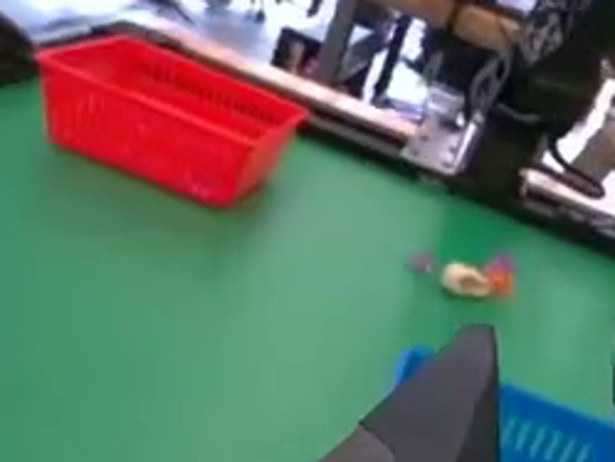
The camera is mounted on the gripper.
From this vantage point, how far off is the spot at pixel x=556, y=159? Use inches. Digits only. 27.6
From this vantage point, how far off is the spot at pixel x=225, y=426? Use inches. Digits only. 14.6
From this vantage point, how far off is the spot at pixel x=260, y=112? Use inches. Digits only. 24.6
